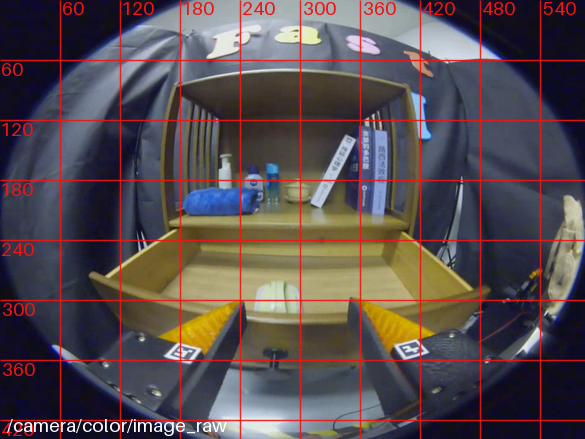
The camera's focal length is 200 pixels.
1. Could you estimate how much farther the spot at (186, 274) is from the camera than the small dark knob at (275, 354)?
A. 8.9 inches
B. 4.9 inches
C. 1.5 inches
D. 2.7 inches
A
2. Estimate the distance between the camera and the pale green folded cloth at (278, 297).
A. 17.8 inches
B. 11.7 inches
B
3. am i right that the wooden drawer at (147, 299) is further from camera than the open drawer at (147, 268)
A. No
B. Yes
A
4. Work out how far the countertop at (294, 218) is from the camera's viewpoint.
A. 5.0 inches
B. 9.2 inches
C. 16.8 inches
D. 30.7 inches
C
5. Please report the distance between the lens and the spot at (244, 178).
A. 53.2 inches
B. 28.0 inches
B
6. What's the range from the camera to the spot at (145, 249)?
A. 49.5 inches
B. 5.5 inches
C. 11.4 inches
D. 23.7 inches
C
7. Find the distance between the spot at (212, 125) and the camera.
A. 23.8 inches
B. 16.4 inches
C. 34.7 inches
A
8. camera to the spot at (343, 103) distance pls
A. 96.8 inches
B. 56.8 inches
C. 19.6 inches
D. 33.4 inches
C
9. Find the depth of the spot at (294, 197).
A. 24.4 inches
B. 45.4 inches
A
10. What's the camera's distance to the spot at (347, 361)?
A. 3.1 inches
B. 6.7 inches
B
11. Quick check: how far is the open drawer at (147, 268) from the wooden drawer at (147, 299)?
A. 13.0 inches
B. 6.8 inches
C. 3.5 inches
B
